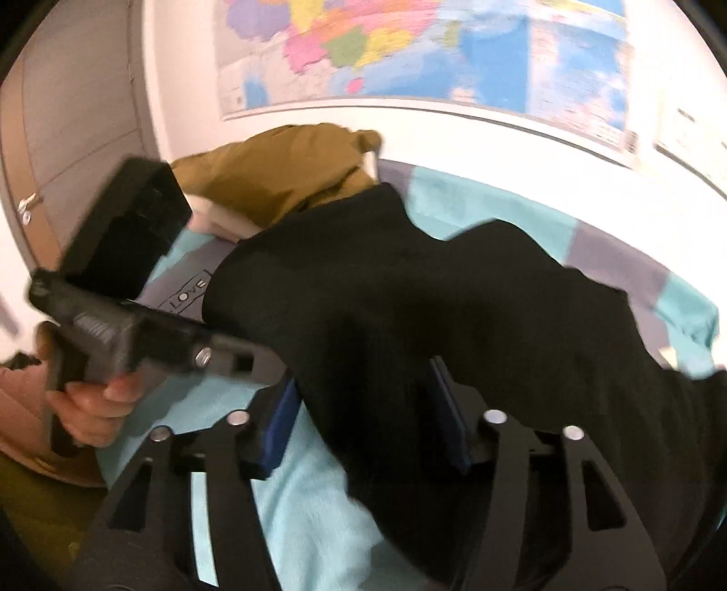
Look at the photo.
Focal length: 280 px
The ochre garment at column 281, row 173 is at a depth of 28.8 cm.
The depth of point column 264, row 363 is 11.1 cm.
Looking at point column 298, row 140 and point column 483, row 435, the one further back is point column 298, row 140.
